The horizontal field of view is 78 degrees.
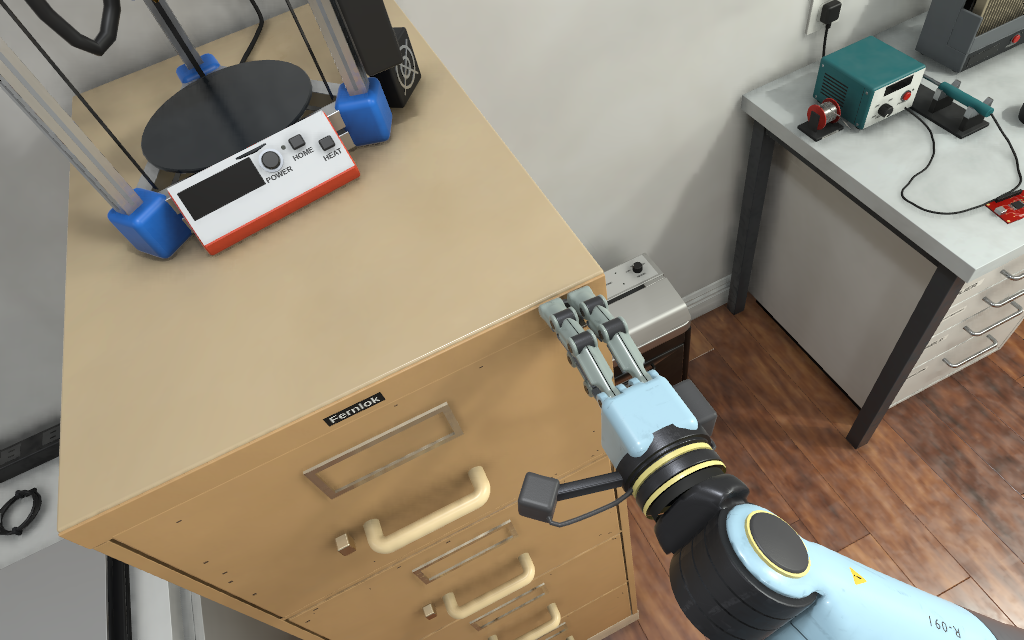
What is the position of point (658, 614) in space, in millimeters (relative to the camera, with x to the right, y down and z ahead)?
(366, 736, 1575)

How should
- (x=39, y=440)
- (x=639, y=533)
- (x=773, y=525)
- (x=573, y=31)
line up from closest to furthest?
(x=773, y=525) < (x=573, y=31) < (x=39, y=440) < (x=639, y=533)

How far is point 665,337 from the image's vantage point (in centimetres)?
149.1

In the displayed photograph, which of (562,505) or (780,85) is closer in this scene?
(562,505)

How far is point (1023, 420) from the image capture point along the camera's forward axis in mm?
1693

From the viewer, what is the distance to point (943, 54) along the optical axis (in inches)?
54.17

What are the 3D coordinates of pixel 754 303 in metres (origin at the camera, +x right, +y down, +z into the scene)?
(0.795, -0.054, 2.067)

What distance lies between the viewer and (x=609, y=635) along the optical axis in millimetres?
1567

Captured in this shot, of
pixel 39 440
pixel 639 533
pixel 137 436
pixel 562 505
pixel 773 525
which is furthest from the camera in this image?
pixel 639 533

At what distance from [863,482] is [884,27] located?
1143 mm

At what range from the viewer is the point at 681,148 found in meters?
1.51

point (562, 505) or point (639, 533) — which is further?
point (639, 533)

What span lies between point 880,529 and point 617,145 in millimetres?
1171

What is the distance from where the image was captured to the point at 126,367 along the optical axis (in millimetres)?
559

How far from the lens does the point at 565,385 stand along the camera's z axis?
62.4 centimetres

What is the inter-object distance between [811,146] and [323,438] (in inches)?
47.77

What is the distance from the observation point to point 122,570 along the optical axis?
1.08 metres

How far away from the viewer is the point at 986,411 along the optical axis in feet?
5.66

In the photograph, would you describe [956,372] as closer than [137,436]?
No

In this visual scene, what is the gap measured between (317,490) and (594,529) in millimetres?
519

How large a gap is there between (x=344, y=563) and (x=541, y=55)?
0.93 m

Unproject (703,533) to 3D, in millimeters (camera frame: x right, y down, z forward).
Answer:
(116, 129, 382)

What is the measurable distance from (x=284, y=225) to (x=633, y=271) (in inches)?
41.32
